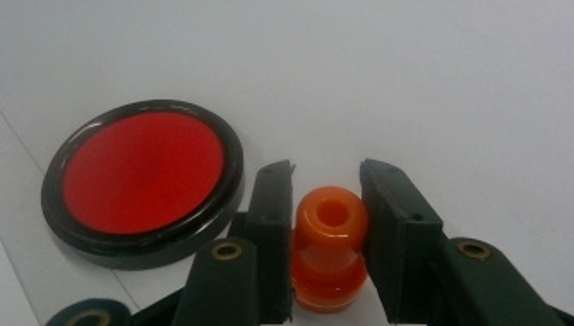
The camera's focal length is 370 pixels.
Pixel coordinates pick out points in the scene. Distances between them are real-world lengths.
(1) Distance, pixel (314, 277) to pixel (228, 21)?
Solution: 17.1 cm or so.
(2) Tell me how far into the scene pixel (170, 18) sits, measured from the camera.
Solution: Around 22.0 cm.
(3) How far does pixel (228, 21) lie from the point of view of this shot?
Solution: I'd estimate 21.7 cm.
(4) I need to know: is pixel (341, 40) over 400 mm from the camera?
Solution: no
